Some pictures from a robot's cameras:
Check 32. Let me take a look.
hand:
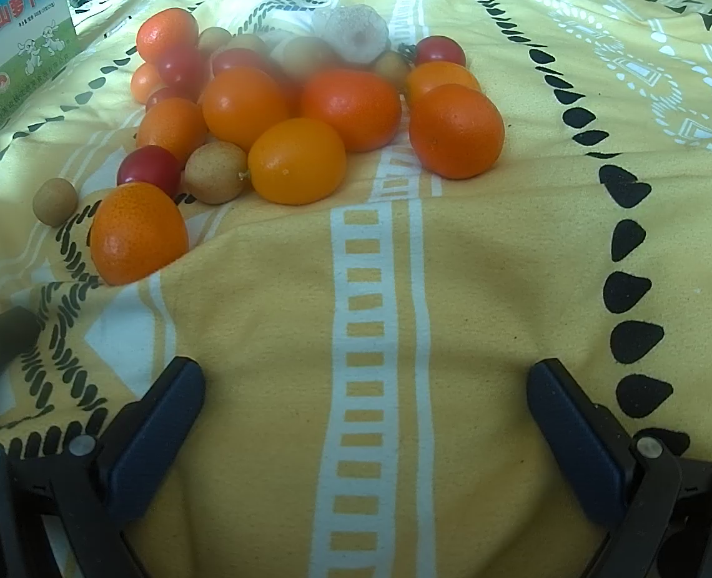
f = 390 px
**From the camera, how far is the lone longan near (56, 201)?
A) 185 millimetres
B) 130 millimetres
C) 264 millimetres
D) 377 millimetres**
B)

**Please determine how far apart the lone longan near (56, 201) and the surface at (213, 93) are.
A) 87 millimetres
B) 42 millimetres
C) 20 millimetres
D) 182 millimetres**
A)

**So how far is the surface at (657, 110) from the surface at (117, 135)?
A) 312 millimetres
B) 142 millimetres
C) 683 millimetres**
A)

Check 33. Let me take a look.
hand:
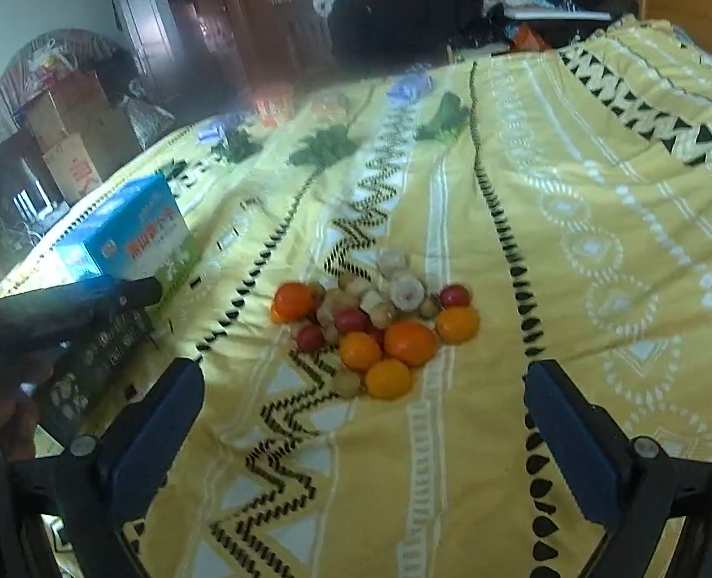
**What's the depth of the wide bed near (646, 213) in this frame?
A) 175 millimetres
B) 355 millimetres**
B)

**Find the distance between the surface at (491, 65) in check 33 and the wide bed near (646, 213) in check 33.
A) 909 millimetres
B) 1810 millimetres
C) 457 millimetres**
A)

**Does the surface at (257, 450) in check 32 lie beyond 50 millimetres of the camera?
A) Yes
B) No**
A)

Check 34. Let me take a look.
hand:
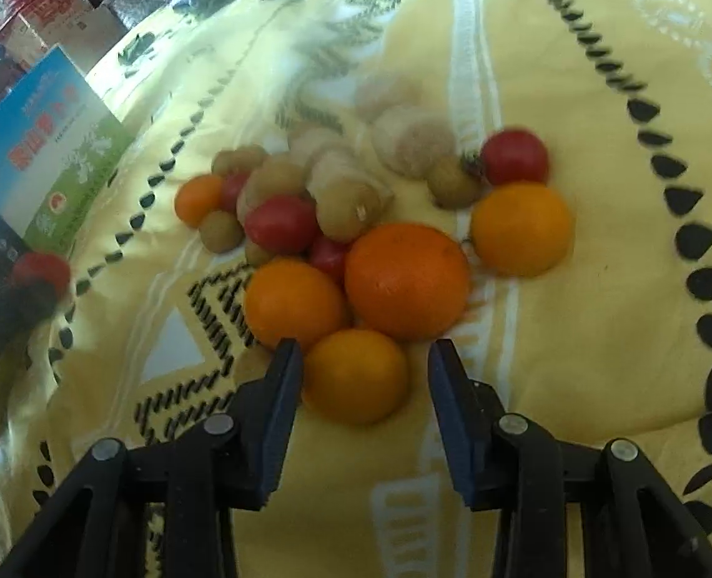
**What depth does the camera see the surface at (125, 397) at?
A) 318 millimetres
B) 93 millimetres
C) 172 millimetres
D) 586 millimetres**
C)

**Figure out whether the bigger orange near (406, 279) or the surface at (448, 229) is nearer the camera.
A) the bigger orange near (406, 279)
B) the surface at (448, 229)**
A)

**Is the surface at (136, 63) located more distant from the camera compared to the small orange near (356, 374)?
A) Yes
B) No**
A)

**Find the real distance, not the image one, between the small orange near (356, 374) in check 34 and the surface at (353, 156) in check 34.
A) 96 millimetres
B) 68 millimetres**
A)

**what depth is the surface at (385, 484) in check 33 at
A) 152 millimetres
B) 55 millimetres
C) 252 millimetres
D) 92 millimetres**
C)

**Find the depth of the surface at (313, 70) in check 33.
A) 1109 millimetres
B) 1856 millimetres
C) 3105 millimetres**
B)

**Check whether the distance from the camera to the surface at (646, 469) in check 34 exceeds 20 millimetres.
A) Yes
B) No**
A)

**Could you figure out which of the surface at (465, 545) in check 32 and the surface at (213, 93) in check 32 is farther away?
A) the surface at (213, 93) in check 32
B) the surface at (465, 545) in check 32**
A)

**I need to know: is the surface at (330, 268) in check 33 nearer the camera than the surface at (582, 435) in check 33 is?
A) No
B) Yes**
A)

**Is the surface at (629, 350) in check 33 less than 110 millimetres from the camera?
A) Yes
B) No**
B)

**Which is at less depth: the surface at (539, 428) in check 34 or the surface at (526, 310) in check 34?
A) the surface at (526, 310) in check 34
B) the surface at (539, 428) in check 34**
B)

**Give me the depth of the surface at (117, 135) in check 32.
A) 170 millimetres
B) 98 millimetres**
A)

